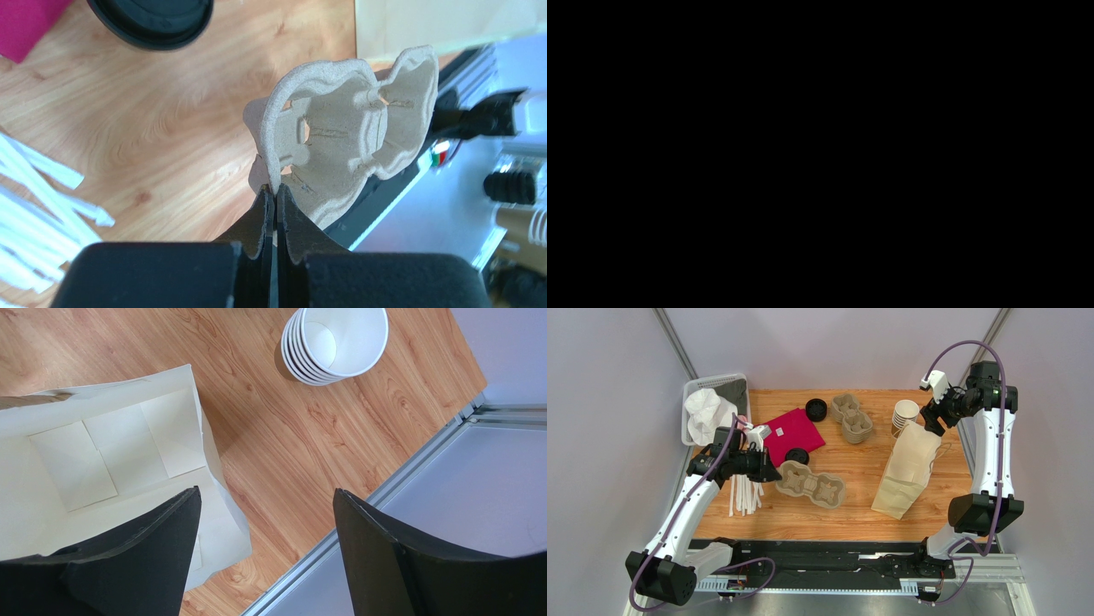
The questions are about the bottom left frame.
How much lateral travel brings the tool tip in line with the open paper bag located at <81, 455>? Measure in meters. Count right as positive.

-0.243

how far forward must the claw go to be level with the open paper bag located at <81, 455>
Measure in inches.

6.6

